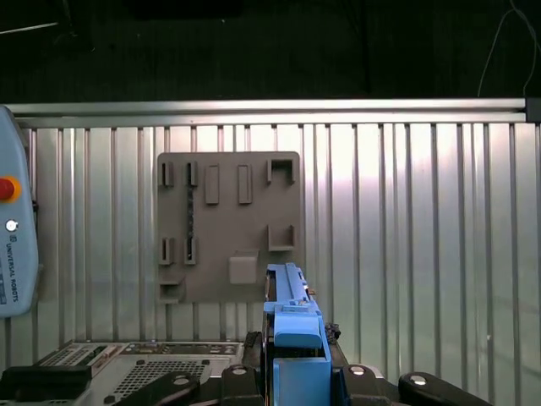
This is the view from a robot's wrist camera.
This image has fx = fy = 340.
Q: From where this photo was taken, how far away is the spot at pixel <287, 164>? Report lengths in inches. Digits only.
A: 18.8
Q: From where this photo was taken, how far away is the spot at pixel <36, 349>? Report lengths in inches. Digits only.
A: 19.1
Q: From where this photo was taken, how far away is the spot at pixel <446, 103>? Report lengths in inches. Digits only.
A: 19.5
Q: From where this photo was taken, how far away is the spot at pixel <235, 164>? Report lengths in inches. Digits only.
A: 19.0
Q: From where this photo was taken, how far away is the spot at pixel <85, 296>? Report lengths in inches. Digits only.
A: 19.2
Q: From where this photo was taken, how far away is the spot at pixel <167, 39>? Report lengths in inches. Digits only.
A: 51.5
